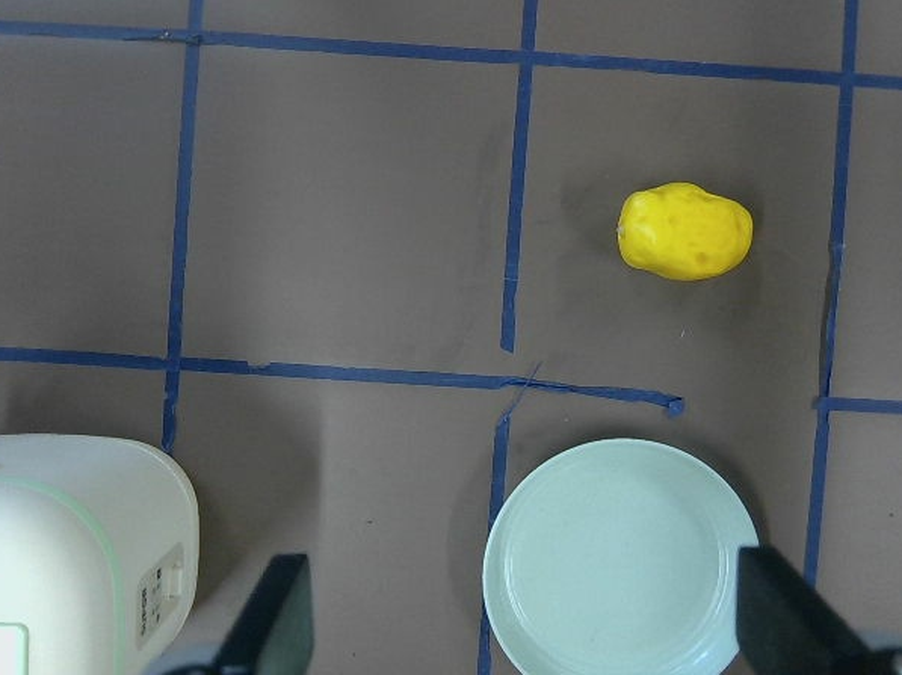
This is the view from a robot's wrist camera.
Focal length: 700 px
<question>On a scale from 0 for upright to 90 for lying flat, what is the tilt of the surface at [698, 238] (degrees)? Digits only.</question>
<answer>85</answer>
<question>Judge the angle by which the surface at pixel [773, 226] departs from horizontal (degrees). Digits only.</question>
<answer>0</answer>
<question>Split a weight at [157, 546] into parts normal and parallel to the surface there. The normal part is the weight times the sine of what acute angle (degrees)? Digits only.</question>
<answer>5</answer>
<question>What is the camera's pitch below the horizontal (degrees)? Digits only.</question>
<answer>86</answer>
